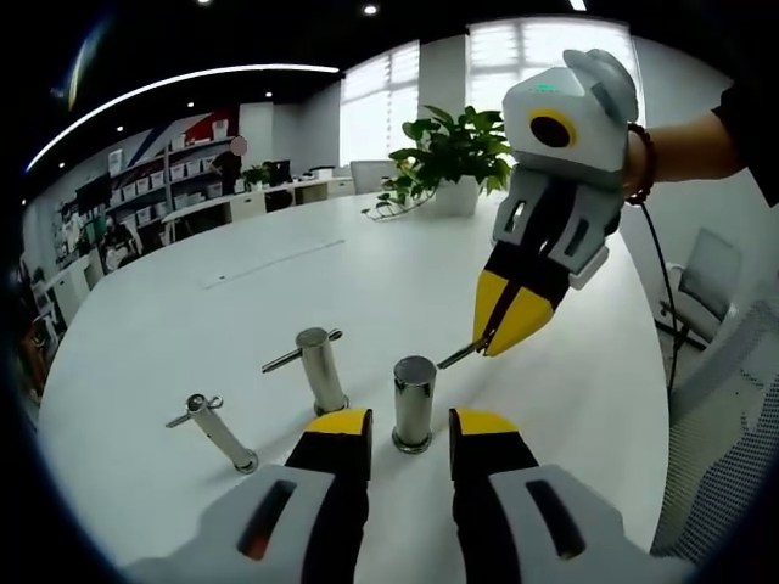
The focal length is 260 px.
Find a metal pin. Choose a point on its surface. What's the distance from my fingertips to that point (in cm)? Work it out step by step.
Where the fingertips would meet: pixel (412, 417), depth ≈ 11.6 cm
Metal pin: pixel (415, 371), depth ≈ 11.5 cm
Forward = object depth − fingertip depth = 11.5 − 11.6 = -0.1 cm
Right of the fingertips ≈ 0.1 cm
Down from the fingertips ≈ -2.4 cm
Straight-line distance = √(forward² + right² + down²) = √((-0.1)² + 0.1² + (-2.4)²) = 2.4 cm
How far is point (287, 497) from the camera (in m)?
0.05
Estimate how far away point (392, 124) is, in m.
3.03
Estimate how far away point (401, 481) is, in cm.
12.0
